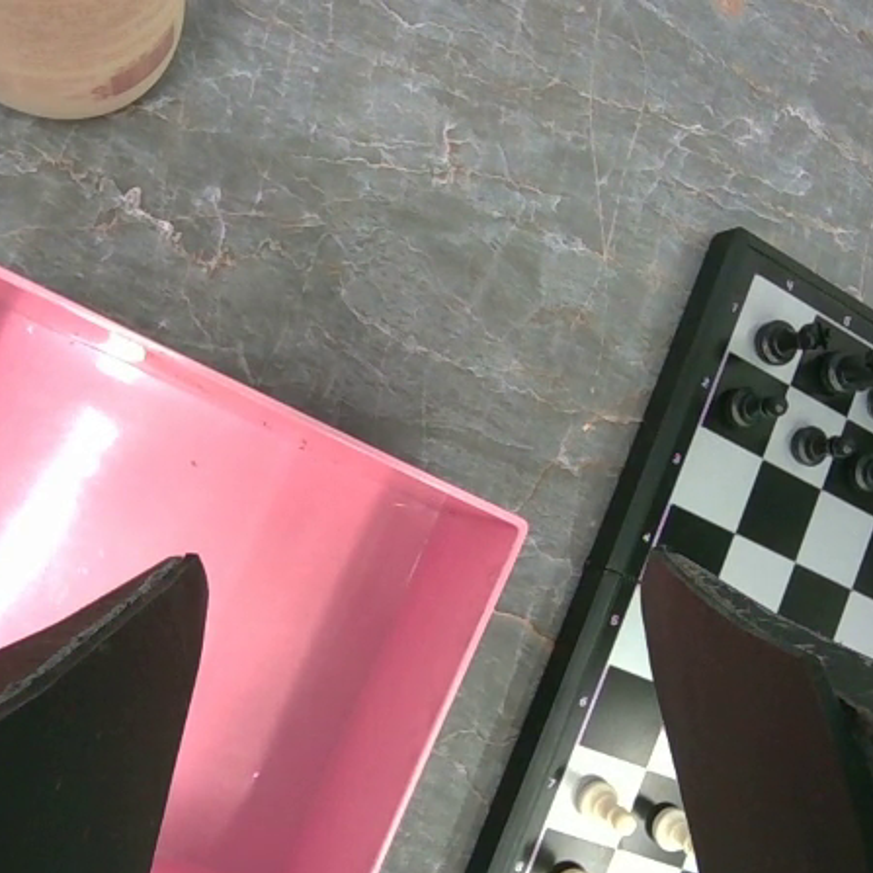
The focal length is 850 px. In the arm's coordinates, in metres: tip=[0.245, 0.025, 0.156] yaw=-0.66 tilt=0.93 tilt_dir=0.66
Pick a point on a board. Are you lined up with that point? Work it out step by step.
Board: pixel (813, 541)
Spot straight below the gripper: (291, 528)
Offset right in the picture ≈ 0.206 m
Offset up in the picture ≈ -0.008 m
Picture right, in the arm's axes = (cos(yaw), sin(yaw)) = (cos(-0.66), sin(-0.66)) = (0.790, -0.613)
Picture up, in the arm's axes = (-sin(yaw), cos(yaw)) = (0.613, 0.790)
Move = offset right × picture right + offset up × picture up = 0.206 × (0.790, -0.613) + (-0.008) × (0.613, 0.790) = (0.158, -0.133) m
Target = tip + move = (0.245, 0.025) + (0.158, -0.133) = (0.403, -0.108) m
Distance to move = √(0.158² + (-0.133)²) = 0.207 m
Lined up (within 0.02 m)? 0.207 ≥ 0.02, so no
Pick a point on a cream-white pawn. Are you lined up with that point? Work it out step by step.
Cream-white pawn: pixel (594, 795)
Spot straight below the gripper: (291, 528)
Offset right in the picture ≈ 0.108 m
Offset up in the picture ≈ -0.098 m
Picture right, in the arm's axes = (cos(yaw), sin(yaw)) = (cos(-0.66), sin(-0.66)) = (0.790, -0.613)
Picture up, in the arm's axes = (-sin(yaw), cos(yaw)) = (0.613, 0.790)
Move = offset right × picture right + offset up × picture up = 0.108 × (0.790, -0.613) + (-0.098) × (0.613, 0.790) = (0.025, -0.144) m
Target = tip + move = (0.245, 0.025) + (0.025, -0.144) = (0.270, -0.119) m
Distance to move = √(0.025² + (-0.144)²) = 0.146 m
Lined up (within 0.02 m)? 0.146 ≥ 0.02, so no
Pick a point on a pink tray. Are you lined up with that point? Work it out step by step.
Pink tray: pixel (26, 457)
Spot straight below the gripper: (291, 528)
Offset right in the picture ≈ -0.082 m
Offset up in the picture ≈ 0.024 m
Picture right, in the arm's axes = (cos(yaw), sin(yaw)) = (cos(-0.66), sin(-0.66)) = (0.790, -0.613)
Picture up, in the arm's axes = (-sin(yaw), cos(yaw)) = (0.613, 0.790)
Move = offset right × picture right + offset up × picture up = -0.082 × (0.790, -0.613) + 0.024 × (0.613, 0.790) = (-0.050, 0.069) m
Target = tip + move = (0.245, 0.025) + (-0.050, 0.069) = (0.195, 0.094) m
Distance to move = √((-0.050)² + 0.069²) = 0.085 m
Lined up (within 0.02 m)? 0.085 ≥ 0.02, so no
